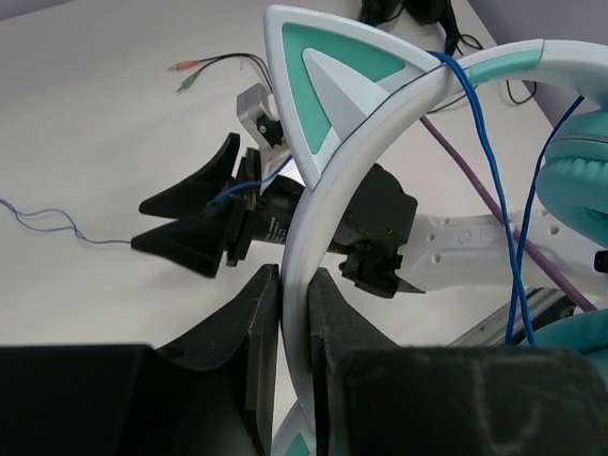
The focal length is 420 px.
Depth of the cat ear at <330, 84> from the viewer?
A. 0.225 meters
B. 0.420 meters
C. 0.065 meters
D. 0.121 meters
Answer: D
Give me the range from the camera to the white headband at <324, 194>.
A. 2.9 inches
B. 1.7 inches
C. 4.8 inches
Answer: C
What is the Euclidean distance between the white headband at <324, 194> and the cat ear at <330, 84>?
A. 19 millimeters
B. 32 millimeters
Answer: B
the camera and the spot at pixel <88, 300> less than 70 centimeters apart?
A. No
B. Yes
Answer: B
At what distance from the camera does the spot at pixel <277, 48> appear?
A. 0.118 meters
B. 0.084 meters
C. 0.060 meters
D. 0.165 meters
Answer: A
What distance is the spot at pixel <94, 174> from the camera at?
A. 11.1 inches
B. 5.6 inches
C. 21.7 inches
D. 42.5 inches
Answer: C
